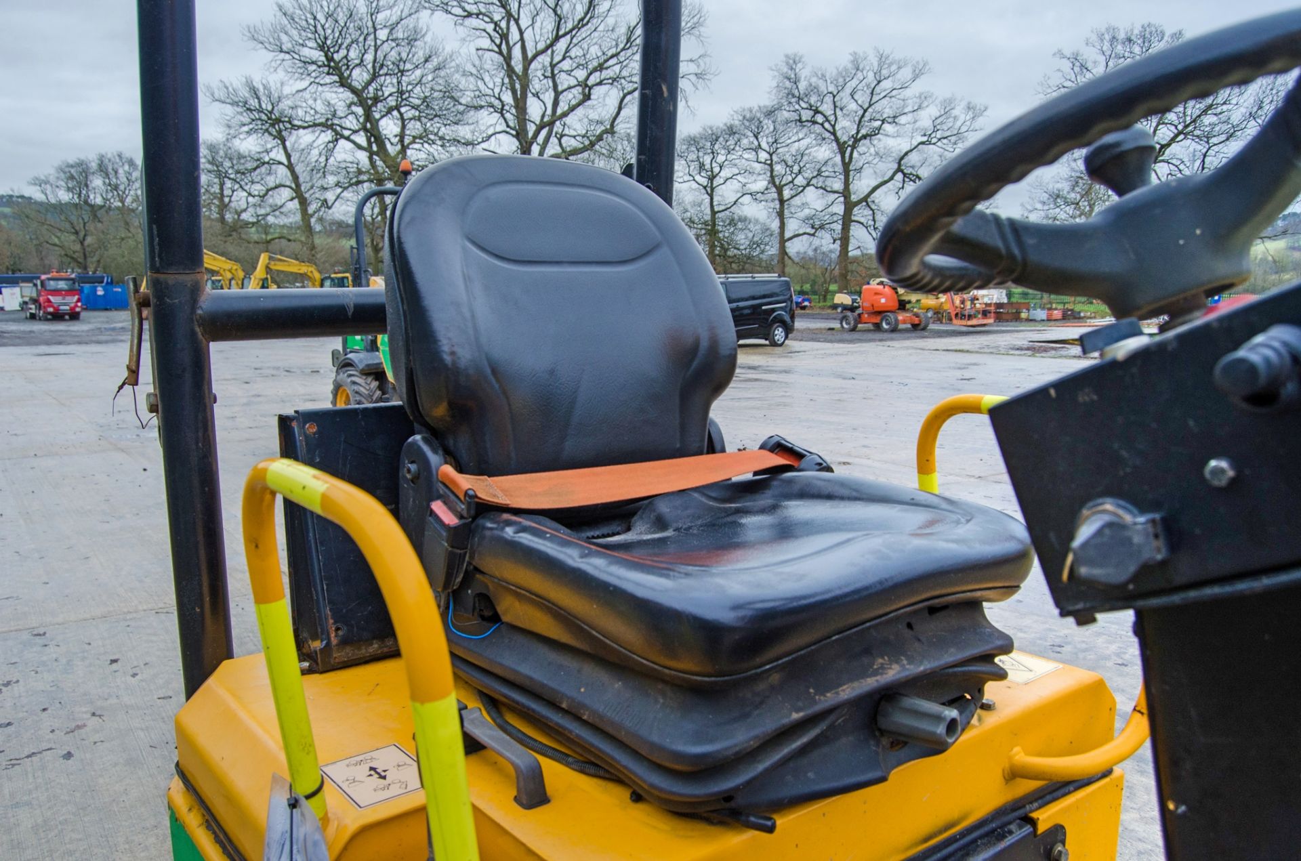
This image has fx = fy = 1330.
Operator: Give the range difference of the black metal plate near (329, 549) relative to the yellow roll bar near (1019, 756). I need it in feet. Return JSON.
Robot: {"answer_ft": 0.9}
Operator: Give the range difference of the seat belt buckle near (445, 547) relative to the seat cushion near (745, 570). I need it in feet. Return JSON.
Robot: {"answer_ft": 0.6}
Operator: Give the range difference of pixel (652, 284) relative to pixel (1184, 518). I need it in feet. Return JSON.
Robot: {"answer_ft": 2.5}
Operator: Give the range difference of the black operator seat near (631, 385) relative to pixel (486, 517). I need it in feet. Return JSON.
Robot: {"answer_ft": 0.7}
